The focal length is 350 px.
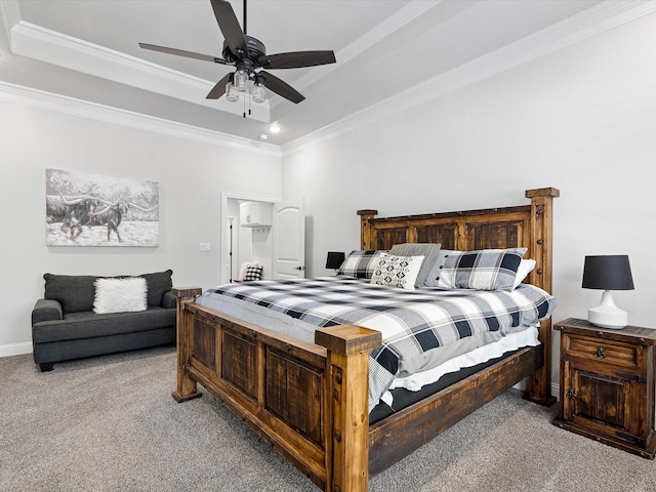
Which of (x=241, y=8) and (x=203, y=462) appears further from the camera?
(x=241, y=8)

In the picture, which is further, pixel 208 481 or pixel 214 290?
pixel 214 290

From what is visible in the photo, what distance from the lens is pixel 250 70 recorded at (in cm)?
232

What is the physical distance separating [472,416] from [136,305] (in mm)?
3448

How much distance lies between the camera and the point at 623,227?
2.42 m

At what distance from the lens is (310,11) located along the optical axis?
9.53ft

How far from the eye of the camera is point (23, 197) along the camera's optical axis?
12.5ft

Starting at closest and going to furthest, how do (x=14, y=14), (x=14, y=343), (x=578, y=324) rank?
(x=578, y=324) → (x=14, y=14) → (x=14, y=343)

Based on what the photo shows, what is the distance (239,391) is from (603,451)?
2.10 metres

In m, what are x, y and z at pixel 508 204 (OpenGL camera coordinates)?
(1.57, 0.36, -3.03)

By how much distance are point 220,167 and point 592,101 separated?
4447 millimetres

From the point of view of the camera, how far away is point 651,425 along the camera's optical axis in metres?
2.11

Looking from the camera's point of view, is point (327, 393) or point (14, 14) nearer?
point (327, 393)

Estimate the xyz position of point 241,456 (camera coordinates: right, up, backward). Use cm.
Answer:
(-47, -114, -191)

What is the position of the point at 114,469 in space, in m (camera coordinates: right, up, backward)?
(-1.10, -1.15, -1.80)

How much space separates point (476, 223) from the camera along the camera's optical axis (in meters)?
3.15

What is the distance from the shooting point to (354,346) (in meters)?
1.18

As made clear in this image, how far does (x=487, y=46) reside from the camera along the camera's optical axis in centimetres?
298

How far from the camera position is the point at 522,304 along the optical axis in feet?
7.63

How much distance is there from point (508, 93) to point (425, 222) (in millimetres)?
1338

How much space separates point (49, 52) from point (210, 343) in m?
3.15

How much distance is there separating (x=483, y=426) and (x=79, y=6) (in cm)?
435

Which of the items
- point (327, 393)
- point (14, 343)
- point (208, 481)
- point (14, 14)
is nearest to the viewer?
point (327, 393)
